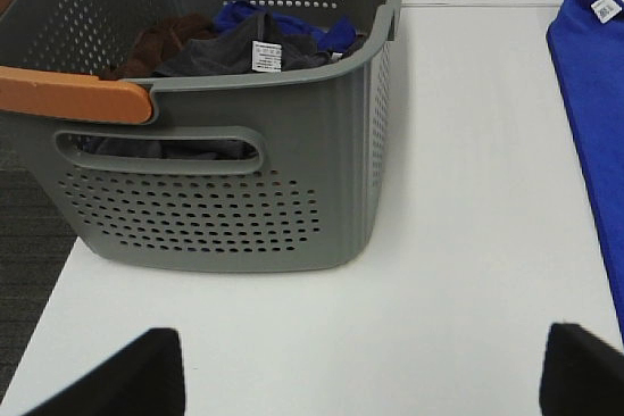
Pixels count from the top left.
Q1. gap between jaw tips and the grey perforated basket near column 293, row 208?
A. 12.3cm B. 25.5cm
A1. B

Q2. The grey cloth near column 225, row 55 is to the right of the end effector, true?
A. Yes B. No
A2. B

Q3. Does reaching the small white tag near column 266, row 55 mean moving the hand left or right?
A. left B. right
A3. A

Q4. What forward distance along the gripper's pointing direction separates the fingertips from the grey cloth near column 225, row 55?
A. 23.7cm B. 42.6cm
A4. B

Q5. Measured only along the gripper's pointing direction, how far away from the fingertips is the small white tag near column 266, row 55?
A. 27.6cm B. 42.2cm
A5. B

